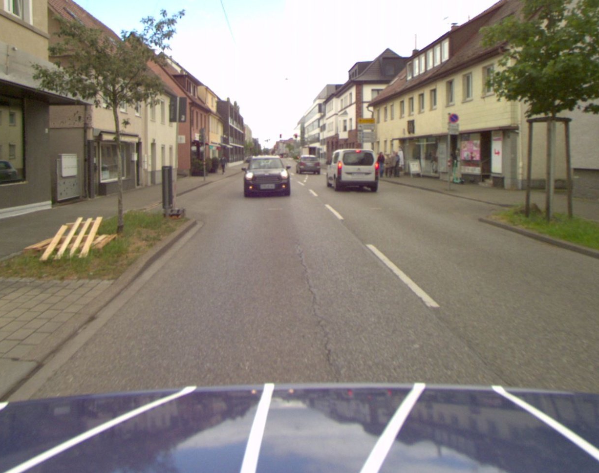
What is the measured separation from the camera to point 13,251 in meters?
7.54

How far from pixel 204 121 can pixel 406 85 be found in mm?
17590

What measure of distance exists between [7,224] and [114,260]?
527 cm

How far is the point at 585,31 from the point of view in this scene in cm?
803

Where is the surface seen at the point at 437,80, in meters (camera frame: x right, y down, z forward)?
(7.81, -9.00, 24.93)

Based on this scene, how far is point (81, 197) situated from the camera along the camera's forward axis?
15.0 meters

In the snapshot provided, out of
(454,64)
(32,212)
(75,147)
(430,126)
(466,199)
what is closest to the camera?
(32,212)

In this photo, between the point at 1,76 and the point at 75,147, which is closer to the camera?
the point at 1,76

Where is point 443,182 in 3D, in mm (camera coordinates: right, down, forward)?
(7431, -2981, 23646)

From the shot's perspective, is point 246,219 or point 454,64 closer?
point 246,219

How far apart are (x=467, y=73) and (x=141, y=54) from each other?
1862 cm

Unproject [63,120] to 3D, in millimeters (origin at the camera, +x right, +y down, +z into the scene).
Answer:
(-8286, -4010, 14544)

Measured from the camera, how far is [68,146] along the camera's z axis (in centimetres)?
1469

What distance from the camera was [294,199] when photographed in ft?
51.9

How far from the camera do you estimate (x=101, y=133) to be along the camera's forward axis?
14.8 metres

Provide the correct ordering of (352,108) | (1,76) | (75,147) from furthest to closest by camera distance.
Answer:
(352,108) > (75,147) > (1,76)

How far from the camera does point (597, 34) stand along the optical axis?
8.17 m

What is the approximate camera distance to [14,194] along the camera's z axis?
34.1ft

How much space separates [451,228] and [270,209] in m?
5.28

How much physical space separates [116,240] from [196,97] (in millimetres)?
29403

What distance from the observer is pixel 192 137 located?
31888mm

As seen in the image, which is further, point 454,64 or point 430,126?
point 430,126

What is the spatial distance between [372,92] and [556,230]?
40391 millimetres
